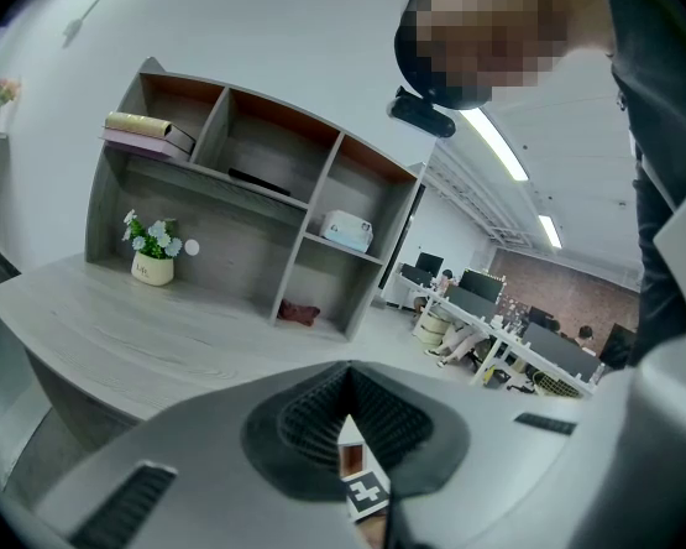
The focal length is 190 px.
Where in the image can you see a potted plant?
(153, 259)

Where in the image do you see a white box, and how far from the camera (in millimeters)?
[347, 229], 500 millimeters

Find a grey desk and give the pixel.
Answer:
(137, 339)

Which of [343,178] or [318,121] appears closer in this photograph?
[318,121]

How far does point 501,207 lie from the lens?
2.90m

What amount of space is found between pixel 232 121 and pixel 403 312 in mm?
4032

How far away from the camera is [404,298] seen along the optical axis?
13.068 ft

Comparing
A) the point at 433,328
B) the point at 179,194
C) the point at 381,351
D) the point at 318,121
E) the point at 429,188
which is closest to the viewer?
the point at 318,121

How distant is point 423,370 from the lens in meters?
1.90

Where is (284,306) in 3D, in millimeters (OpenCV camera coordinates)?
(-177, 97, 551)

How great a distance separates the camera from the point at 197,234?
1.512 feet

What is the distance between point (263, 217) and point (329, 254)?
0.754 feet

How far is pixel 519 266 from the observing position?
152.36 inches

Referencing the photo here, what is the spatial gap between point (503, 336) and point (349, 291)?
1979mm

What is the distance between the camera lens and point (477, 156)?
6.674 ft

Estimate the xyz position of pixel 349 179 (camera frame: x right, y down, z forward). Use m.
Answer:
(0.018, -0.293, 0.537)

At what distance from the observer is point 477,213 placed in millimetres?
3645

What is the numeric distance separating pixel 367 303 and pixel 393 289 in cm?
344.1

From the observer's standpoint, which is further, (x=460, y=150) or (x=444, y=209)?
(x=444, y=209)

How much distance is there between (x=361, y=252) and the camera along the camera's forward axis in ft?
1.67
